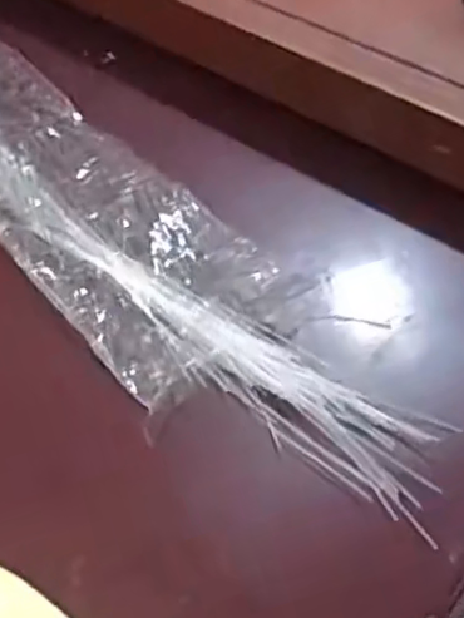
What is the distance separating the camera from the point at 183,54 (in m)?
0.71

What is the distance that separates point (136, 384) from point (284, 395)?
102mm

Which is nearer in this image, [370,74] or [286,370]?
[286,370]

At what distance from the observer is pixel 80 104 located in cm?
72.0

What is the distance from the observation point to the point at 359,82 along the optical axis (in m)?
0.60

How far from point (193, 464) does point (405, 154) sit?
28.6 cm

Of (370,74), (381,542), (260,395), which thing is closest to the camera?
(381,542)

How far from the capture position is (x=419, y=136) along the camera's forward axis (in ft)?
1.93

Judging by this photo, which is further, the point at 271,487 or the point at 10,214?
the point at 10,214

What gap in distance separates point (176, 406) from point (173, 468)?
4.2 cm

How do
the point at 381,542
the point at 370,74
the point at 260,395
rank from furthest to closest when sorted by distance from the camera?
the point at 370,74 → the point at 260,395 → the point at 381,542

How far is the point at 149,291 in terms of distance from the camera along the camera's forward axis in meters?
0.57

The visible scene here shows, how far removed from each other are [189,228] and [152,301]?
0.06 meters

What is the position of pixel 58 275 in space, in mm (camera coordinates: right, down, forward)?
(-131, -25, 595)

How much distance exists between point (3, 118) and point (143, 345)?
0.28 metres

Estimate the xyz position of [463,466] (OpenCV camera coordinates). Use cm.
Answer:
(14.6, 10.0, 50.2)

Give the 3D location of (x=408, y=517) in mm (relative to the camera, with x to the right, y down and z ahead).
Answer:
(107, 127, 484)

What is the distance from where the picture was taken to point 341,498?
0.49 metres

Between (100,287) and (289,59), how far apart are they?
0.777ft

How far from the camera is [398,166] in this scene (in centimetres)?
63.1

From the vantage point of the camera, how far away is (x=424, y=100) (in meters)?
0.58

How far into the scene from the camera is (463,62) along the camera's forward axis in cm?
60.7

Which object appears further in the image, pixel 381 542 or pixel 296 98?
pixel 296 98
